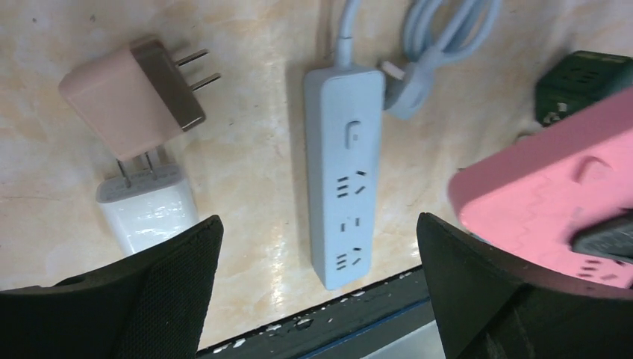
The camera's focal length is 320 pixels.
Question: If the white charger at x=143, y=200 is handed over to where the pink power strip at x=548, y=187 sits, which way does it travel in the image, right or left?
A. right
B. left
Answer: A.

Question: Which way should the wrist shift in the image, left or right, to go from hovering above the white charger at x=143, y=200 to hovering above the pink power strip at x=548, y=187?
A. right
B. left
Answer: A.

